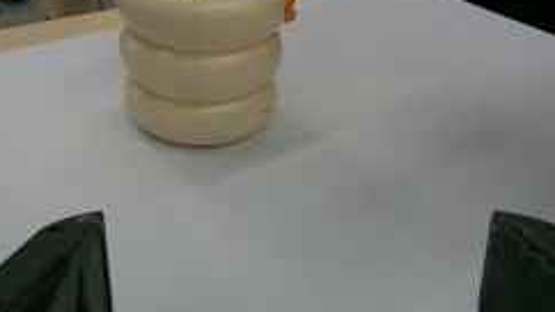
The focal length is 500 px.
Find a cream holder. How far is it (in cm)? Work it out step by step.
Position in the image: (200, 51)
Edges: (120, 43), (280, 50)
Apparent span = √((280 - 120)² + (50 - 43)²) = 160 px
Physical span ≈ 9.6 cm
Distance = focal length × physical span / apparent span = 500 × 9.6 / 160 = 30.0 cm
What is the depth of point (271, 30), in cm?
29.0
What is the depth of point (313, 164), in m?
0.322
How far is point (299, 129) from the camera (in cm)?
35.1
